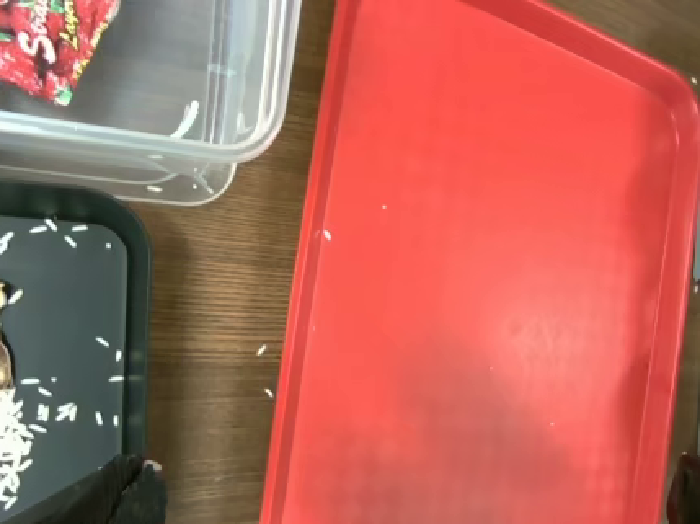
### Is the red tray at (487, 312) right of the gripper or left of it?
Easy: right.

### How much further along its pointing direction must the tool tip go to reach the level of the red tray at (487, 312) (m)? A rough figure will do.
Looks like 0.23m.

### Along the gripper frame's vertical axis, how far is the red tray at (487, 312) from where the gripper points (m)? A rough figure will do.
Move 0.08m down.

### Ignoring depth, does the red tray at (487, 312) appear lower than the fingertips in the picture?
No.

